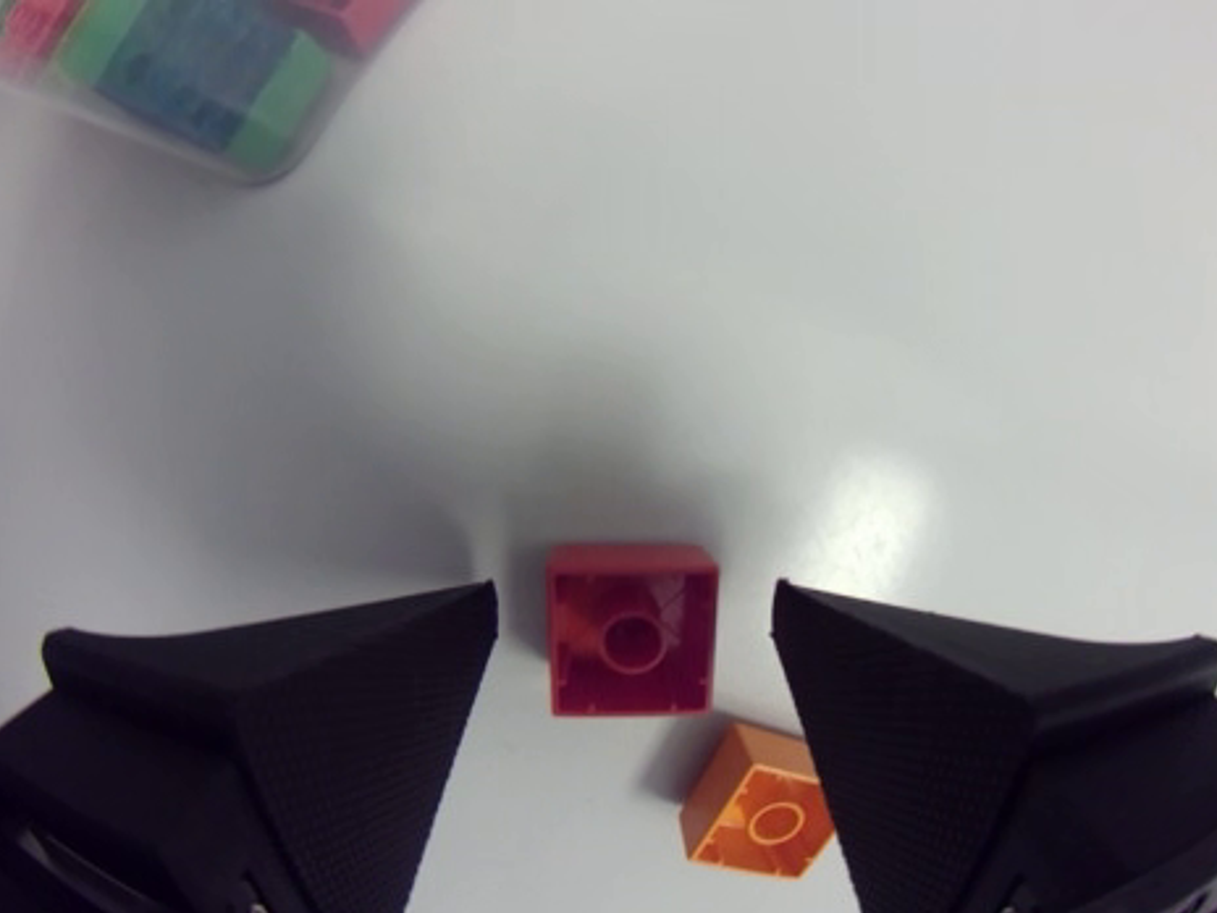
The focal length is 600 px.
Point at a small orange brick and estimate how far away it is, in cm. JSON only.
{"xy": [761, 793], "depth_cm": 11.8}
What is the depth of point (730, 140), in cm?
12.6
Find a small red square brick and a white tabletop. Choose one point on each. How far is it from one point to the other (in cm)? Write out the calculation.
Small red square brick: at (630, 644), depth ≈ 11.1 cm
White tabletop: at (879, 313), depth ≈ 13.1 cm
Difference in the image plane ≈ 9.1 cm
Depth difference = 13.1 − 11.1 = 2.0 cm
Total distance = √(difference in the image plane² + depth difference²) = √(9.1² + 2.0²) = 9.3 cm
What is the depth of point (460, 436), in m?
0.13
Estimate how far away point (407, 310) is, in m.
0.12
